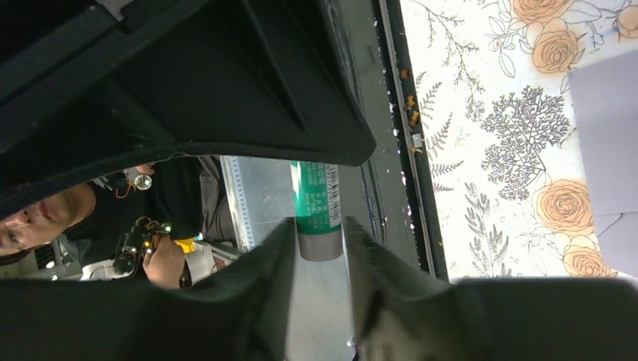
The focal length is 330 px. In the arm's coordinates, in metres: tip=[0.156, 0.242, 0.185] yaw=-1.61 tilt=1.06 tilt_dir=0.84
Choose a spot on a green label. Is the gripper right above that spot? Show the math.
Green label: pixel (315, 177)
Where the gripper would land: (511, 168)
Offset right in the picture ≈ 0.012 m (measured in the arm's xy plane; from this camera angle, the point appears left of the landing spot)
Offset up in the picture ≈ 0.026 m (measured in the arm's xy plane; from this camera angle, the point appears below the landing spot)
Picture right, in the arm's axes = (cos(yaw), sin(yaw)) = (cos(-1.61), sin(-1.61)) = (-0.039, -0.999)
Picture up, in the arm's axes = (-sin(yaw), cos(yaw)) = (0.999, -0.039)
Move = offset right · picture right + offset up · picture up = 0.012 · (-0.039, -0.999) + 0.026 · (0.999, -0.039) = (0.026, -0.013) m
New position = tip + move = (0.156, 0.242) + (0.026, -0.013) = (0.182, 0.229) m
Distance to move = √(0.026² + (-0.013)²) = 0.029 m
Lined up (within 0.02 m)? 0.029 ≥ 0.02, so no
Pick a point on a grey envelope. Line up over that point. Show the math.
Grey envelope: pixel (603, 83)
Where the gripper would land: (511, 168)
Offset right in the picture ≈ 0.046 m
Offset up in the picture ≈ 0.062 m
Picture right, in the arm's axes = (cos(yaw), sin(yaw)) = (cos(-1.61), sin(-1.61)) = (-0.039, -0.999)
Picture up, in the arm's axes = (-sin(yaw), cos(yaw)) = (0.999, -0.039)
Move = offset right · picture right + offset up · picture up = 0.046 · (-0.039, -0.999) + 0.062 · (0.999, -0.039) = (0.060, -0.048) m
New position = tip + move = (0.156, 0.242) + (0.060, -0.048) = (0.216, 0.194) m
Distance to move = √(0.060² + (-0.048)²) = 0.077 m
Lined up to begin with (within 0.02 m)? 0.077 ≥ 0.02, so no
